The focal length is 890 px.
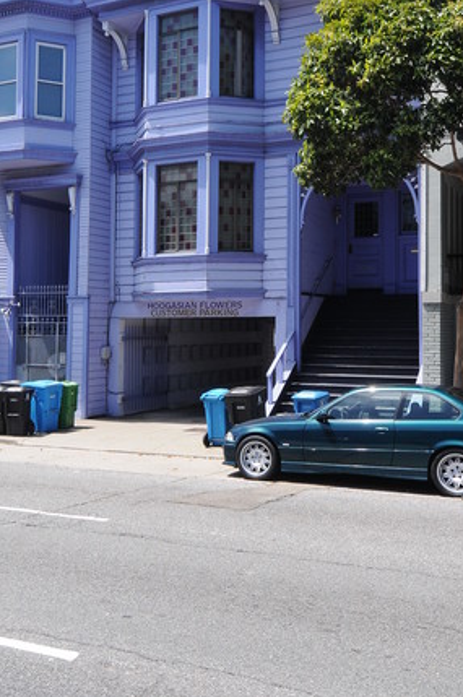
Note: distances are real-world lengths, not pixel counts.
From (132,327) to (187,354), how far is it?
279 centimetres

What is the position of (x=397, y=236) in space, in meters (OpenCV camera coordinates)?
(3.94, -2.67, 21.25)

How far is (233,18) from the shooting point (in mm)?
19064

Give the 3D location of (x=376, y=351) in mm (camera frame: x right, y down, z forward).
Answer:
(2958, 55, 18450)

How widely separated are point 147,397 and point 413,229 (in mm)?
7549

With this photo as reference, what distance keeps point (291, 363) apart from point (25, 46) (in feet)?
31.2

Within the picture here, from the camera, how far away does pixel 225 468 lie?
44.8 ft

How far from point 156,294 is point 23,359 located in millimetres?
4013

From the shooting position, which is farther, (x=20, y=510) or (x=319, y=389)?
(x=319, y=389)

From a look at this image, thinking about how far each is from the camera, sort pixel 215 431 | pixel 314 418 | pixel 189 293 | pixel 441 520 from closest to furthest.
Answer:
pixel 441 520 → pixel 314 418 → pixel 215 431 → pixel 189 293

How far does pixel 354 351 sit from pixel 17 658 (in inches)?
549

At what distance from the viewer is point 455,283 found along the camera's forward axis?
18.7 metres

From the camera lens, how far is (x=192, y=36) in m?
19.2

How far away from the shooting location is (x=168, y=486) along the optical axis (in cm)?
1187

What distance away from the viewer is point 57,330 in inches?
813

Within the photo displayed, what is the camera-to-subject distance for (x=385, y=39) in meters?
11.8

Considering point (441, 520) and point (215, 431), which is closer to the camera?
point (441, 520)

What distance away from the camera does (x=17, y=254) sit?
21.3m

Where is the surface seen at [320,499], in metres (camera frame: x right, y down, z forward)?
(1.06, 1.78, 10.77)

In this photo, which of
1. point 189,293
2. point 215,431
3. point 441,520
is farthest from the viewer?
point 189,293

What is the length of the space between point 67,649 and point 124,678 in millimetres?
594

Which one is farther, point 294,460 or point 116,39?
point 116,39

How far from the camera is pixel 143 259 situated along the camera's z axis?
19.6 metres
